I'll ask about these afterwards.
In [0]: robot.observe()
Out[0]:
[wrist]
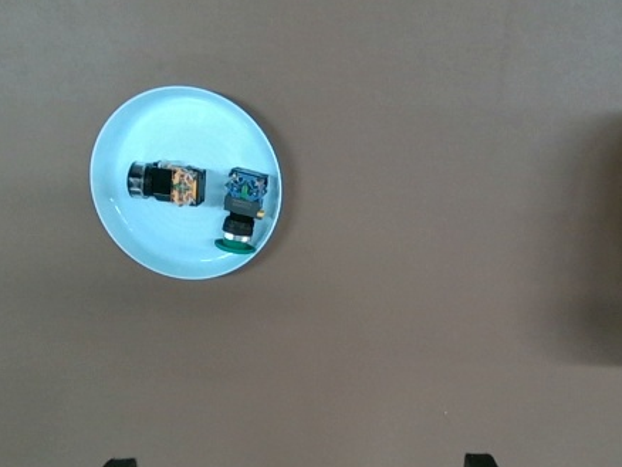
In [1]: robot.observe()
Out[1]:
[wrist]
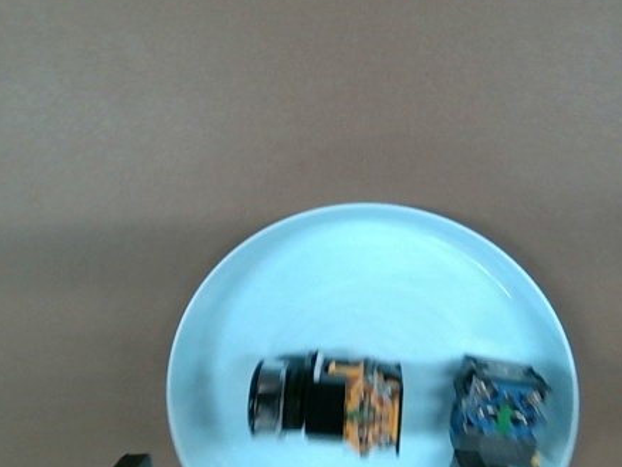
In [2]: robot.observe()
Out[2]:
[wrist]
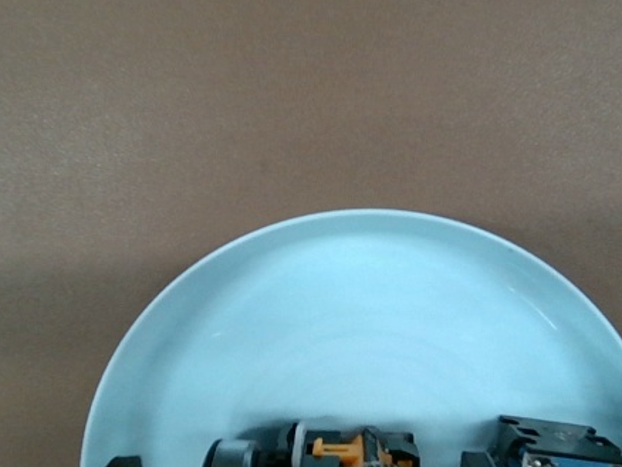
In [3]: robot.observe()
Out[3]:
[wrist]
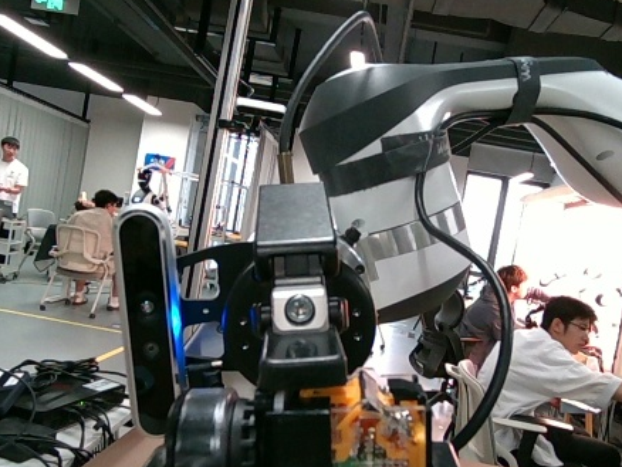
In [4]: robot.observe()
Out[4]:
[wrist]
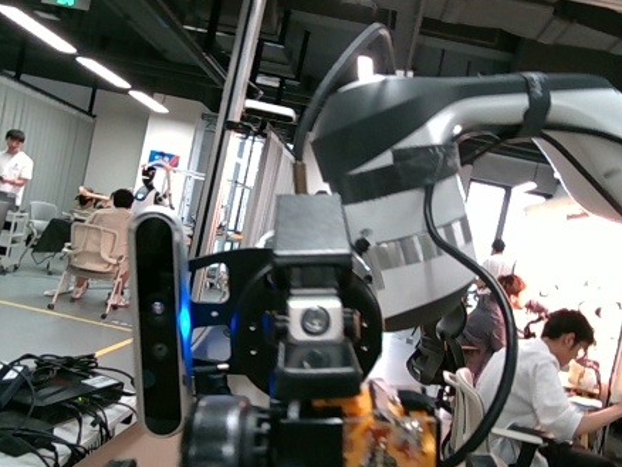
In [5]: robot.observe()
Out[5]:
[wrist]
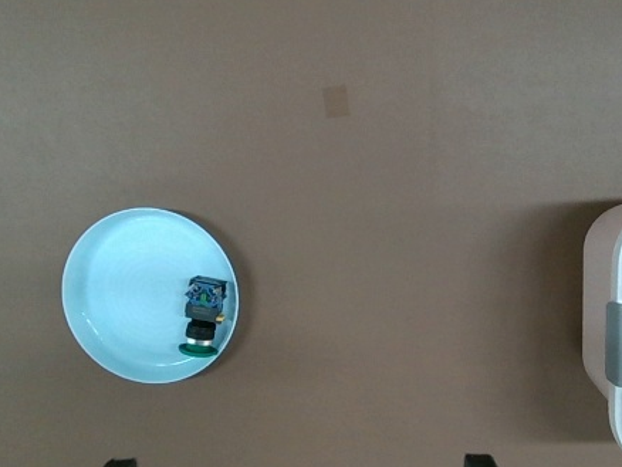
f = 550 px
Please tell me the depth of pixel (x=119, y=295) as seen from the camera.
23.1 inches
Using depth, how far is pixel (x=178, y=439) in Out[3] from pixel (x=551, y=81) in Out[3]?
15.3 inches
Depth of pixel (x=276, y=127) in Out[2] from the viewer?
7.2 inches
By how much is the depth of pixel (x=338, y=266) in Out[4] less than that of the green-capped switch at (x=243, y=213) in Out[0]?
12.0 inches
